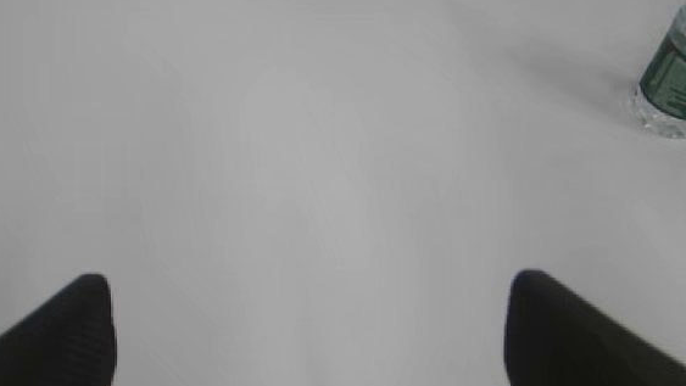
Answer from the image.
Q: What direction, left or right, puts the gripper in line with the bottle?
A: Right.
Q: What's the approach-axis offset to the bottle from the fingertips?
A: 33.9 cm.
